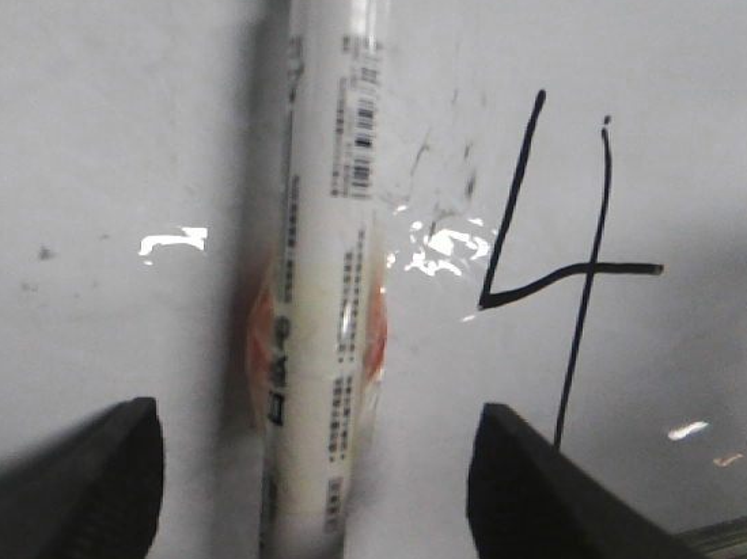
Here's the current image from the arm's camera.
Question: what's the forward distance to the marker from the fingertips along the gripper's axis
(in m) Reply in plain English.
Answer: Counting only the direction the gripper points, the marker is ahead of the jaw tips by 0.005 m.

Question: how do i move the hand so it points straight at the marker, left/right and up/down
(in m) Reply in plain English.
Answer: The end effector points straight at the marker after shifting 0.002 m right and 0.035 m up.

